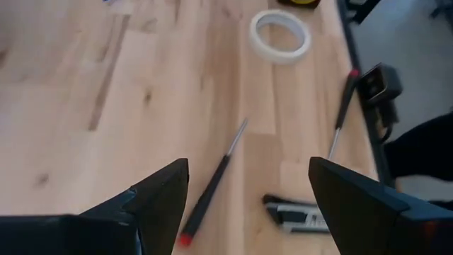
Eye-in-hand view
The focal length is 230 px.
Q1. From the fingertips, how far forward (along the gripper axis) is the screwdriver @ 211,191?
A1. Approximately 12.1 centimetres.

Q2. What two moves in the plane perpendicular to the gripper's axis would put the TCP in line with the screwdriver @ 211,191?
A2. 2.9 centimetres left, 9.7 centimetres down.

